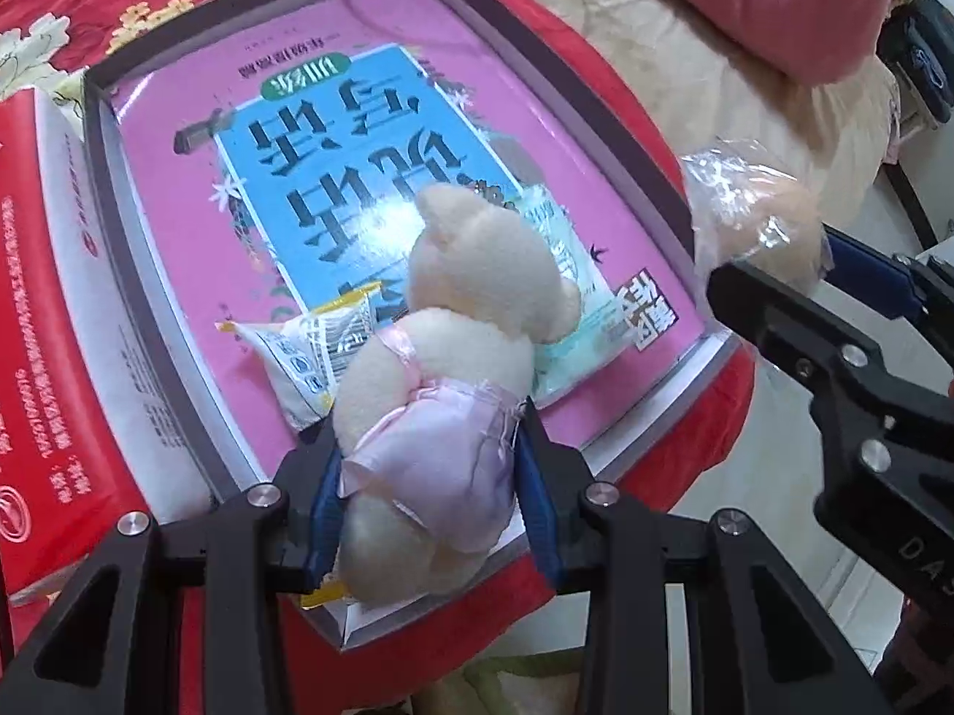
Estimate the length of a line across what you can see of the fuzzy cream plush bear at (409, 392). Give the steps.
Actual size ≈ 4.0 cm
Opposite edges: (346, 371), (514, 429)
Size in the image = √((514 - 346)² + (429 - 371)²) = 178 px
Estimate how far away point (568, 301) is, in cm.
11.5
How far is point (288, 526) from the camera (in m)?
0.07
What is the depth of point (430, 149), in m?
0.21
